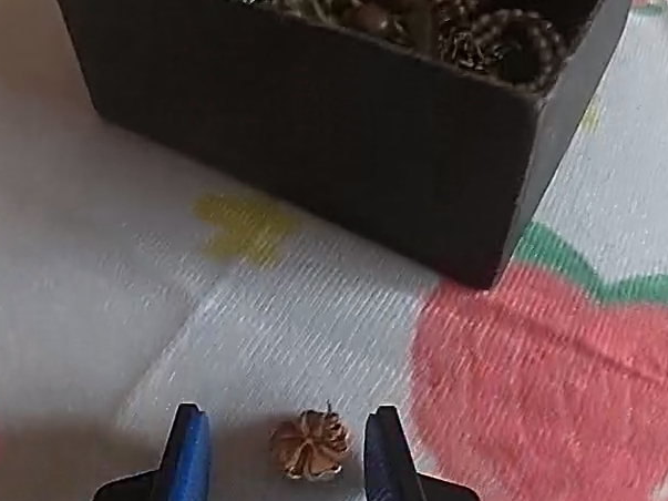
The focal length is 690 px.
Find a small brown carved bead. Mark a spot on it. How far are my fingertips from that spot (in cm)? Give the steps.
Where the fingertips would meet: at (293, 448), depth ≈ 12.9 cm
Small brown carved bead: at (310, 447), depth ≈ 12.8 cm
Forward = object depth − fingertip depth = 12.8 − 12.9 = -0.1 cm
Right of the fingertips ≈ 0.3 cm
Down from the fingertips ≈ 0.0 cm
Distance = √(forward² + right² + down²) = √((-0.1)² + 0.3² + 0.0²) = 0.3 cm
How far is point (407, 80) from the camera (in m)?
0.12
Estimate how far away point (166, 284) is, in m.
0.16
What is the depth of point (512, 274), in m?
0.15
